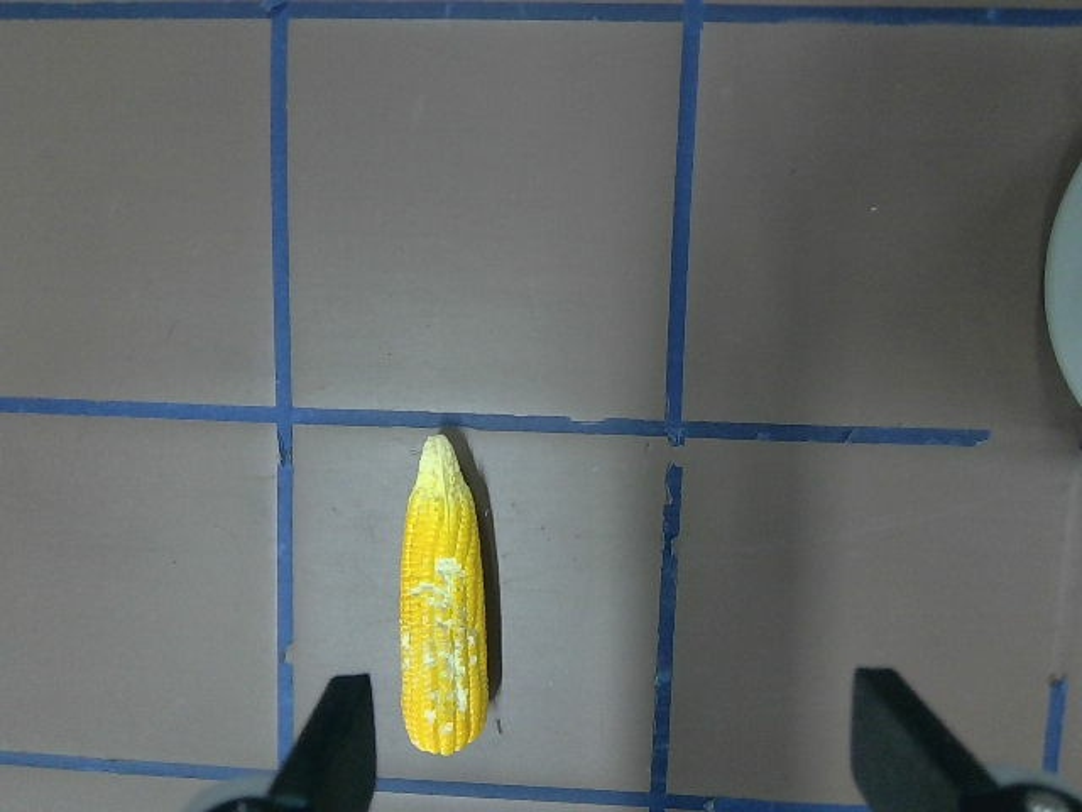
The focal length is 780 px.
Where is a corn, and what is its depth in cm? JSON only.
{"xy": [445, 601], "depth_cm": 45.6}
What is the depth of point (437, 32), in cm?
45.2
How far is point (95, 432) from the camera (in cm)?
49.2
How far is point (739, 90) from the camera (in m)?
0.446
